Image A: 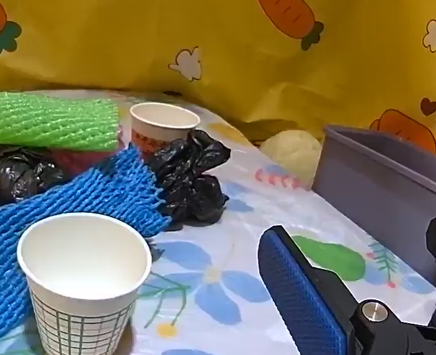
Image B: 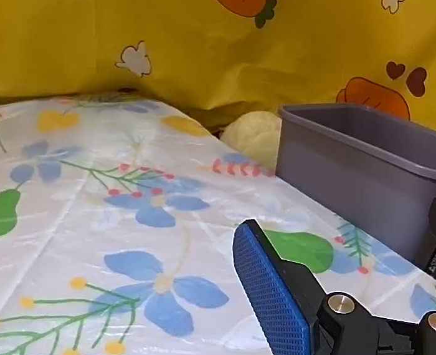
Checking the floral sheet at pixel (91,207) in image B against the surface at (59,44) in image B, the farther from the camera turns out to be the surface at (59,44) in image B.
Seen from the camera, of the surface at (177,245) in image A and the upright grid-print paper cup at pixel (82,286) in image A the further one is the surface at (177,245) in image A.
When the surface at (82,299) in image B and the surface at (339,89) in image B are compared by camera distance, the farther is the surface at (339,89) in image B.
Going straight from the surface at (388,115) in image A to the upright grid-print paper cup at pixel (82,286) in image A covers 641 mm.
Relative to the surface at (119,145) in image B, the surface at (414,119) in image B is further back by 154 mm.
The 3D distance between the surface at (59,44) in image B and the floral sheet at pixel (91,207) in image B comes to 266 mm.
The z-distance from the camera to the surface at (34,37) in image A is 499 mm.
